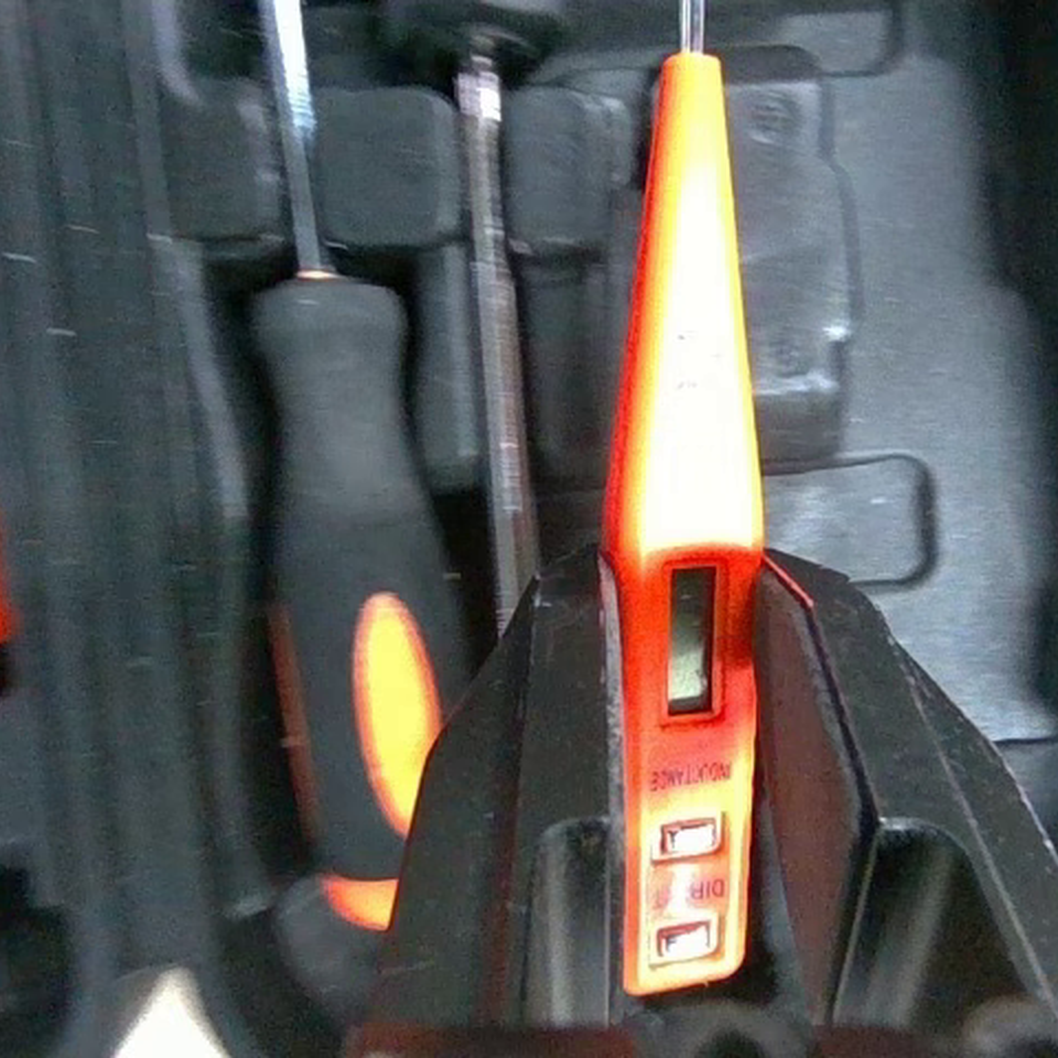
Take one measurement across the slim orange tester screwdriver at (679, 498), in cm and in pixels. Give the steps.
True span ≈ 1.6 cm
Endpoints: (607, 498), (761, 498)
Span in the image = 761 - 607 = 154 px
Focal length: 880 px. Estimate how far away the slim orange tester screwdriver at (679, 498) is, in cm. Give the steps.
Distance from the camera = focal length · true span / span in the image = 880 · 1.6 / 154 = 9.1 cm
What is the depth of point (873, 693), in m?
0.07
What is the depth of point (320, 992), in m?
0.11
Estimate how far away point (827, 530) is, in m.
0.12
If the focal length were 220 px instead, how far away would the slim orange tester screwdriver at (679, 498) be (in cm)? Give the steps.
Distance from the camera = focal length · true span / span in the image = 220 · 1.6 / 154 = 2.3 cm
